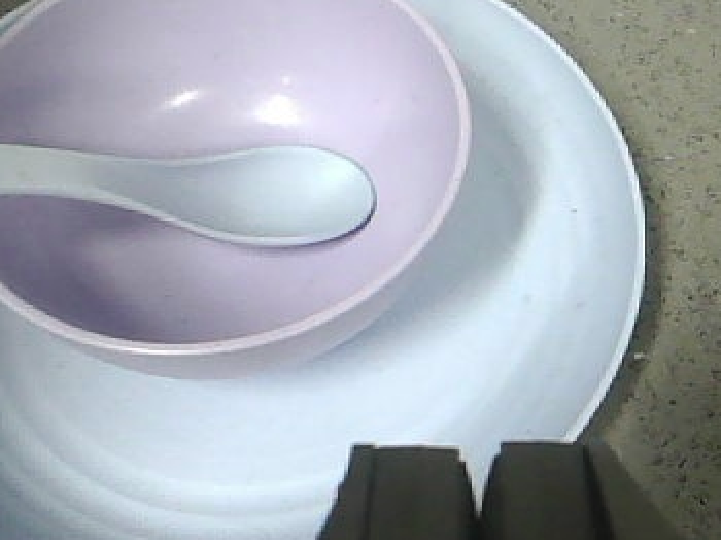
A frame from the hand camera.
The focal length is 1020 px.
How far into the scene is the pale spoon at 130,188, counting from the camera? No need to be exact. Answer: About 280 mm.
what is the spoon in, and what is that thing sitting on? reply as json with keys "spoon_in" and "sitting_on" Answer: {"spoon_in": "bowl", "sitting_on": "plate"}
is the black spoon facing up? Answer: the spoon isn't black, it's a pale bluish white, and its hollow side is facing up.
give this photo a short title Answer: stacked pastel tableware
